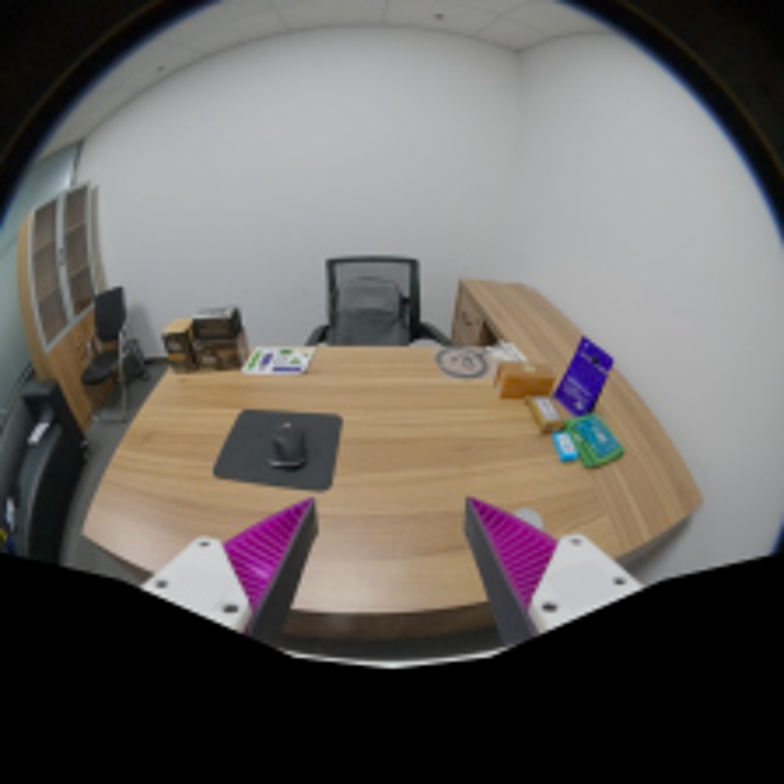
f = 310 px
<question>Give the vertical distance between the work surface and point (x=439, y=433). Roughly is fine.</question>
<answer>around 0 centimeters</answer>
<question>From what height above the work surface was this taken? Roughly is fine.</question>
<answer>around 48 centimeters</answer>
